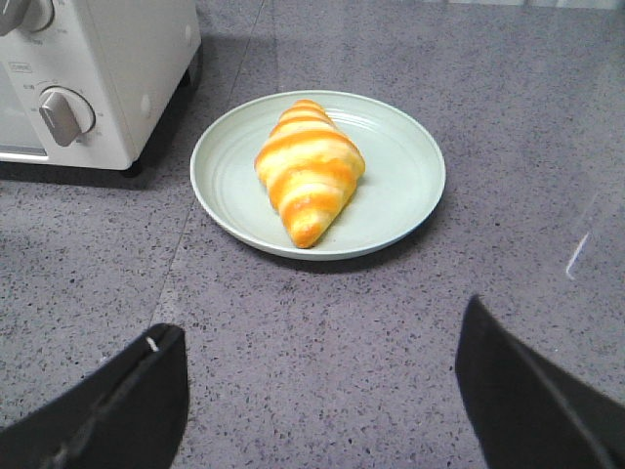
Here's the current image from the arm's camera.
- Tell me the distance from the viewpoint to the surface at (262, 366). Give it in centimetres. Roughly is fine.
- approx. 29 cm
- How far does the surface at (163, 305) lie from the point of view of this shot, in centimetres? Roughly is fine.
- approx. 31 cm
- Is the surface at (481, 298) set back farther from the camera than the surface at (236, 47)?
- no
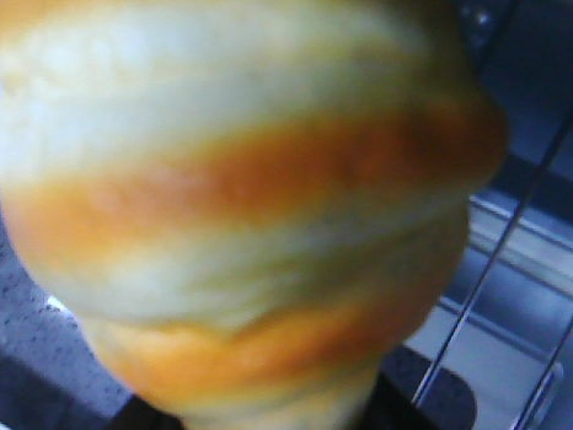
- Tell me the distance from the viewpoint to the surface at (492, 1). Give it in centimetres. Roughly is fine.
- approx. 20 cm
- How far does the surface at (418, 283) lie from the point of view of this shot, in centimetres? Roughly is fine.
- approx. 8 cm
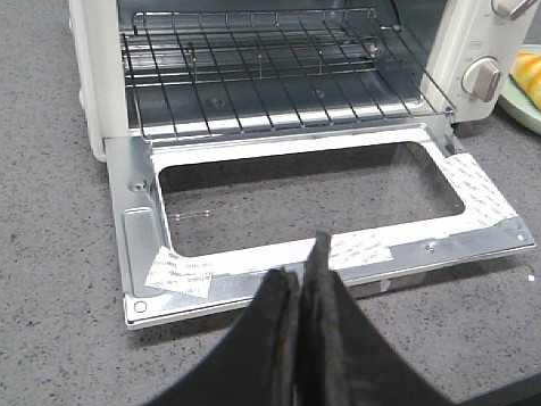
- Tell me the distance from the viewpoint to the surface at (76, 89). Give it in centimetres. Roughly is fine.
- approx. 54 cm
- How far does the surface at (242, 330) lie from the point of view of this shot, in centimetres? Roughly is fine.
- approx. 9 cm
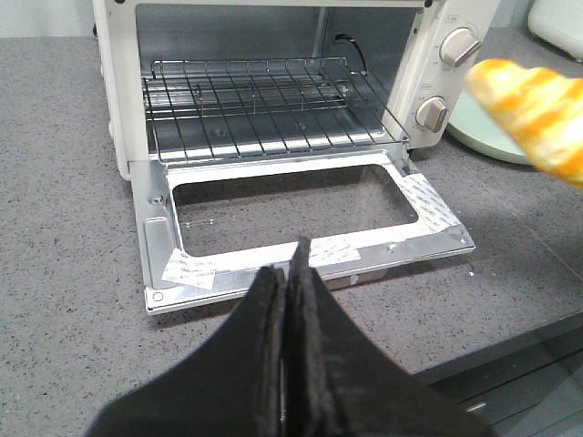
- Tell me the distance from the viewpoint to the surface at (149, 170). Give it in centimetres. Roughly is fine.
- approx. 41 cm
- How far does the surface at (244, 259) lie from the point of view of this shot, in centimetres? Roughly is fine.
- approx. 35 cm
